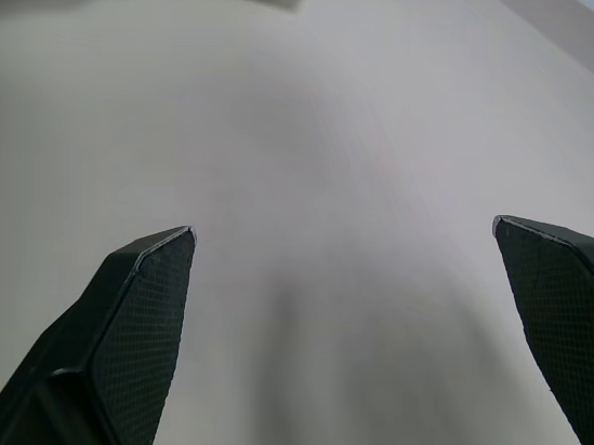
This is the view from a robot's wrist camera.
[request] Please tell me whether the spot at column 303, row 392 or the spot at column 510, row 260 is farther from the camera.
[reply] The spot at column 303, row 392
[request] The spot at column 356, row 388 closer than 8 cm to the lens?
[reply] No
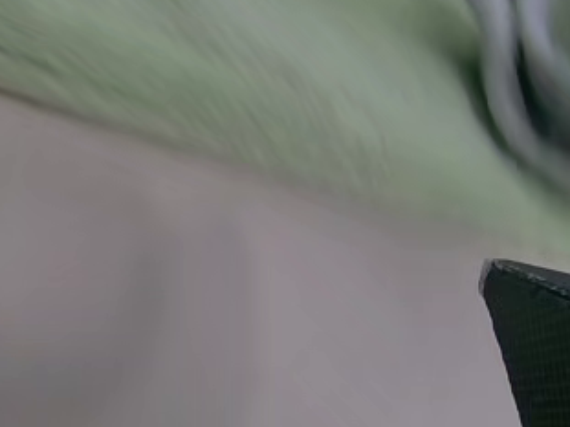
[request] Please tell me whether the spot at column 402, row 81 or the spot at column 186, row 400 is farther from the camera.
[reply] The spot at column 402, row 81
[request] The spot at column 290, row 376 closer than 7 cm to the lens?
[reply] No
